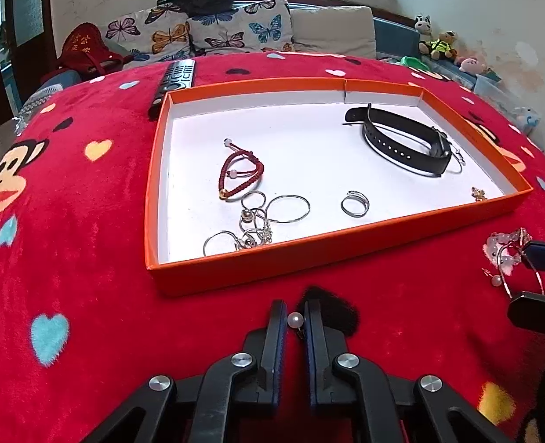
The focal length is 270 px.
- Depth estimate for the spot at pixel (220, 263), please. Report lengths in inches. No need to be exact. Return JSON.
- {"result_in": 4}
- Range to the spot at pixel (514, 183), in inches? No need to be exact. Return JSON.
- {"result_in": 7}
- Estimate how far from the lens the spot at pixel (328, 223) is. Report lengths in inches. No need to be exact. Return JSON.
- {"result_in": 6}
- Compared with the spot at pixel (350, 37), is the spot at pixel (303, 204) farther from the camera? Return JSON.
- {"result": false}
- The spot at pixel (324, 36) or the spot at pixel (96, 233), farther from camera? Return JSON.
- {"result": "spot at pixel (324, 36)"}
- what is distance between the spot at pixel (96, 233) and the spot at pixel (220, 263)
Report lengths in inches. No need to be exact. Return JSON.
- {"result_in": 4}
